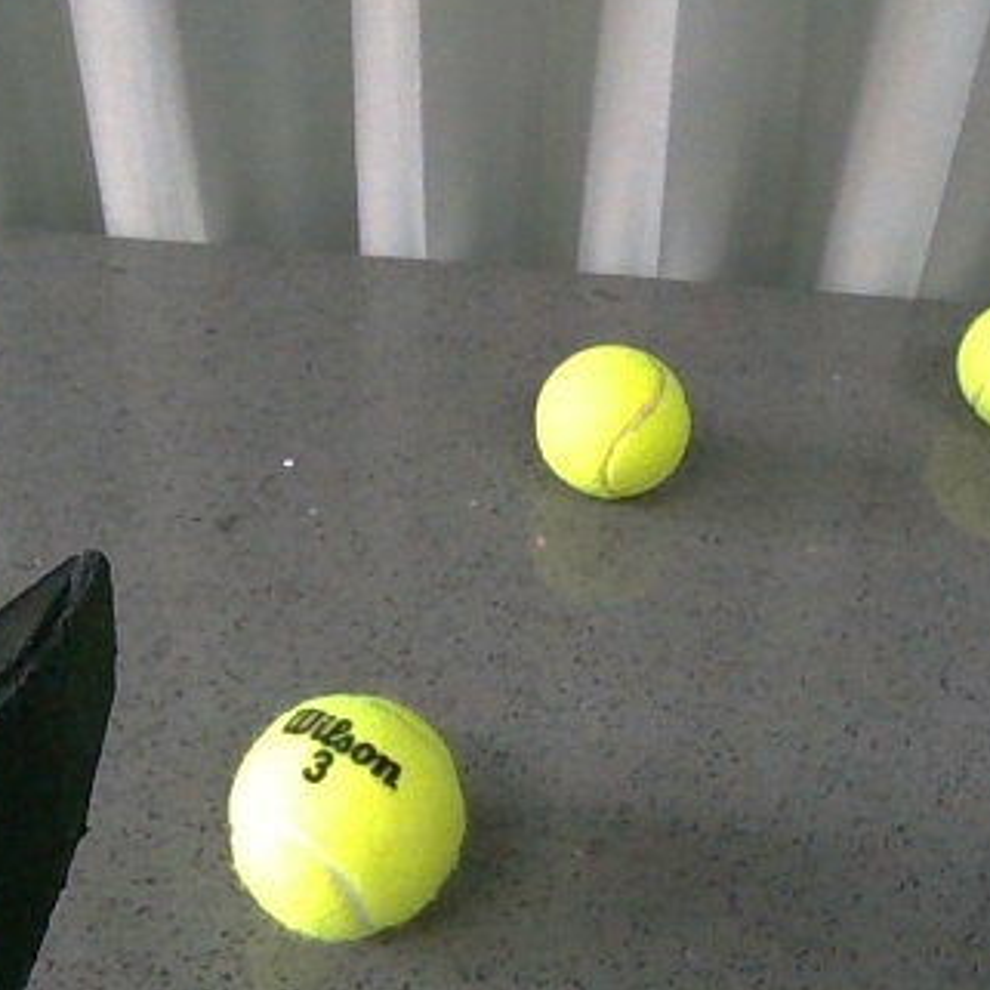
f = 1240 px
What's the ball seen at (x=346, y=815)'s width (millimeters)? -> That'd be about 67mm.
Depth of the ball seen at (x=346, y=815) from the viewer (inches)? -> It's 13.0in away.
